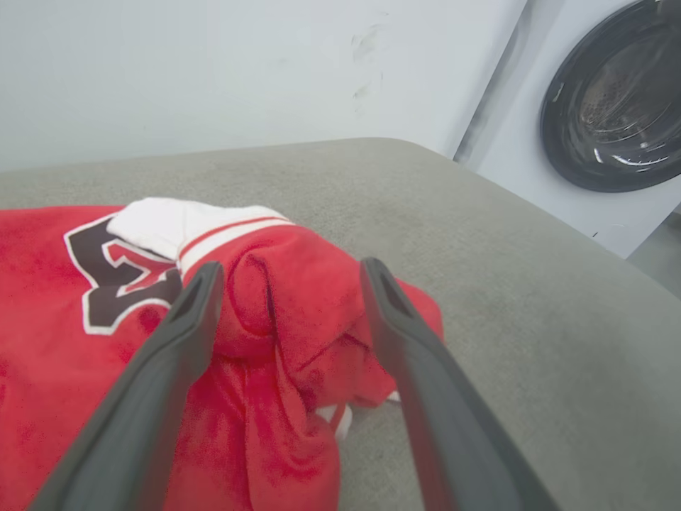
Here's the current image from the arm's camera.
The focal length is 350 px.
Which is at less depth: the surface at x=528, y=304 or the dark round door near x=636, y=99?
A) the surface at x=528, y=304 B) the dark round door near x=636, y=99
A
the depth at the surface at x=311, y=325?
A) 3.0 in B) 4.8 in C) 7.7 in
B
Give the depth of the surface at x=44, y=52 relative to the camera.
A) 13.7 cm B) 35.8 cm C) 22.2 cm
B
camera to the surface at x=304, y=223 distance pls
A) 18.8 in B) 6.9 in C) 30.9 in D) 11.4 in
D
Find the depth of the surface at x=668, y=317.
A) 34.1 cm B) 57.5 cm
A
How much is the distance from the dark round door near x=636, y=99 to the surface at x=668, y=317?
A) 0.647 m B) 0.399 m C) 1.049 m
A
